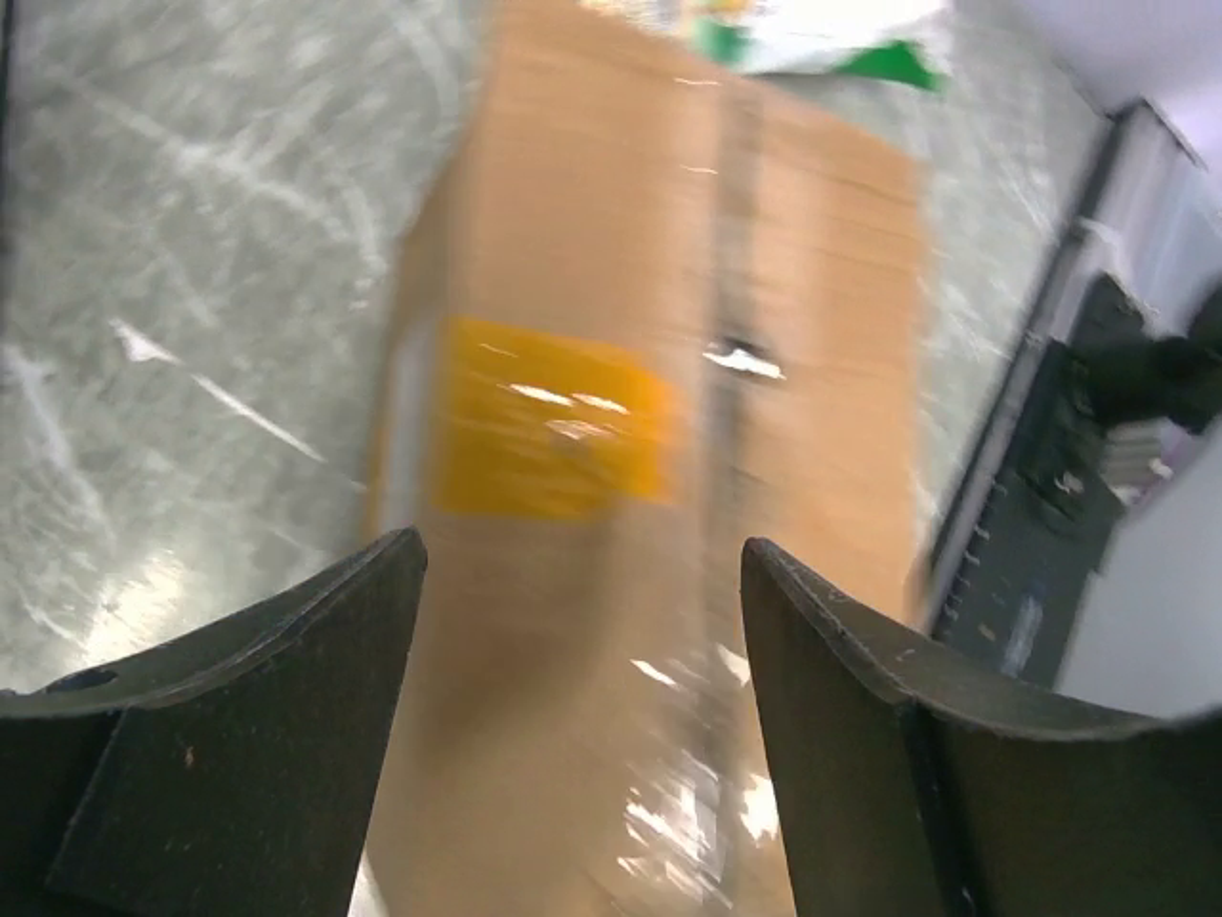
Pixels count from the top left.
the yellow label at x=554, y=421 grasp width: 0.060 metres
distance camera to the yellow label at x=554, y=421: 0.190 metres
